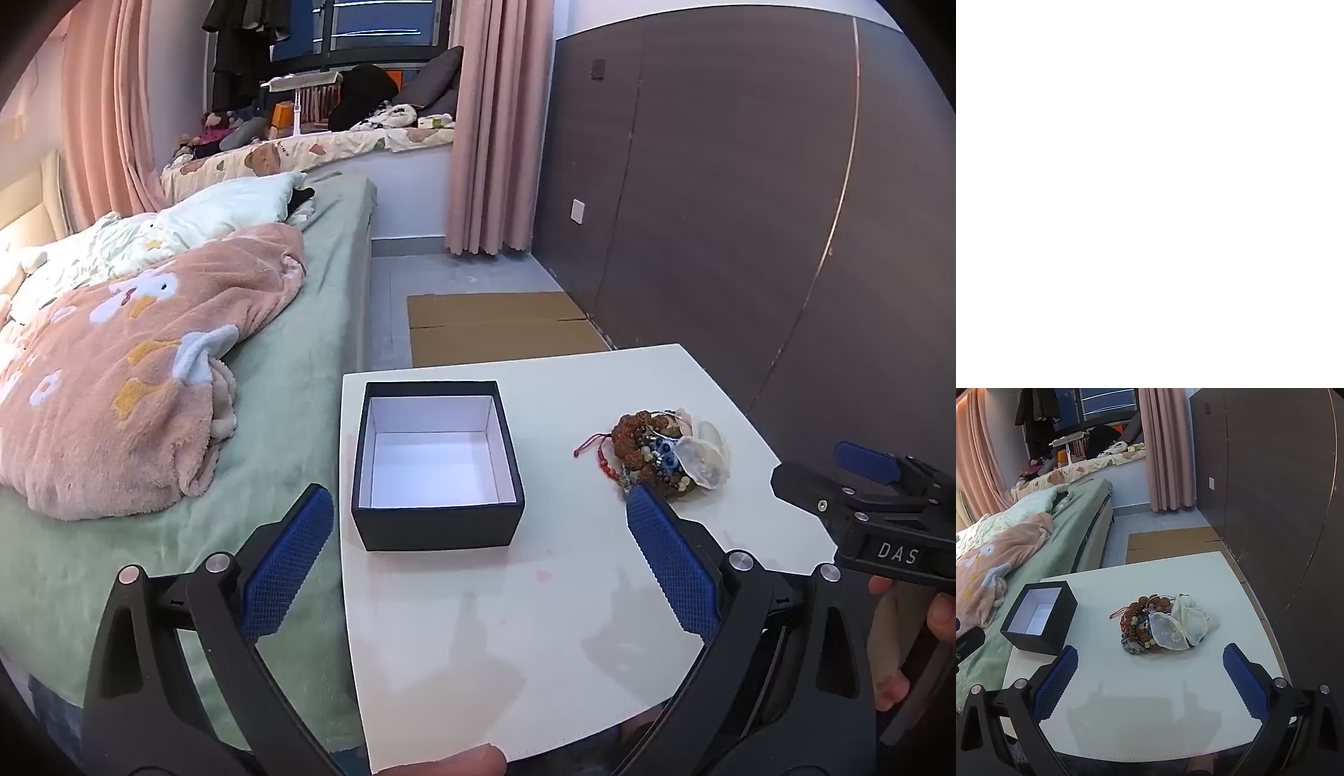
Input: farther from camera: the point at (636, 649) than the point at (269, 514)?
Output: no
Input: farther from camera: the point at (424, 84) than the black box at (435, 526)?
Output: yes
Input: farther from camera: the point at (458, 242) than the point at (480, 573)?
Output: yes
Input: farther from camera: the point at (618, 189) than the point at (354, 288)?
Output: yes
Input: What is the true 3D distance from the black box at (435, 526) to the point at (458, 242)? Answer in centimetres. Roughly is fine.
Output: 162 cm
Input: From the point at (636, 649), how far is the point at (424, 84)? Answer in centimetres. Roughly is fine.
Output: 218 cm
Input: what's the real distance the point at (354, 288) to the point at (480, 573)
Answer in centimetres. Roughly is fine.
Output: 56 cm
